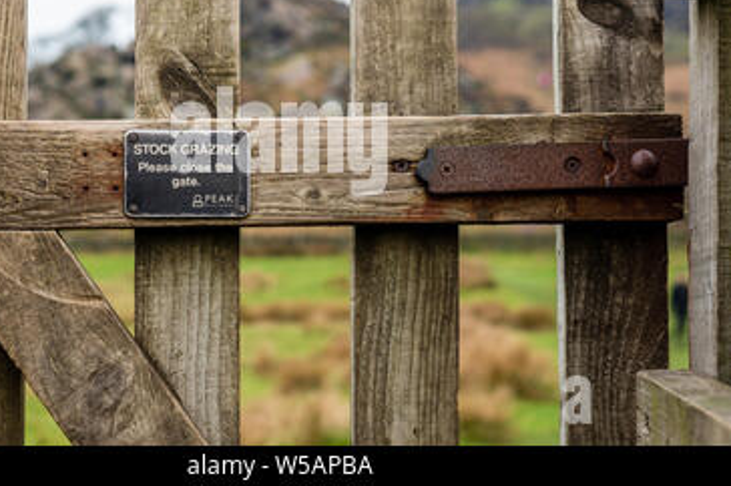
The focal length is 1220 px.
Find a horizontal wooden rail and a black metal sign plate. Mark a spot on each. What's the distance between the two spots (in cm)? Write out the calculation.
Horizontal wooden rail: at (97, 175), depth ≈ 100.7 cm
Black metal sign plate: at (187, 175), depth ≈ 101.1 cm
Offset in the image plane ≈ 7.4 cm
Depth offset = 101.1 - 100.7 = 0.4 cm
Distance = sqrt(offset in the image plane^2 + depth offset^2) = sqrt(7.4^2 + 0.4^2) = 7.4 cm
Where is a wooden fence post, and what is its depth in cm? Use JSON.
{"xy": [607, 83], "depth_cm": 104.9}
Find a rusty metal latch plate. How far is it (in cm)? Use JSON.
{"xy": [555, 167], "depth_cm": 100.6}
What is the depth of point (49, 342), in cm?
101.2
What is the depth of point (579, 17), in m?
1.052
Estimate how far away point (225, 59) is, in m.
1.041
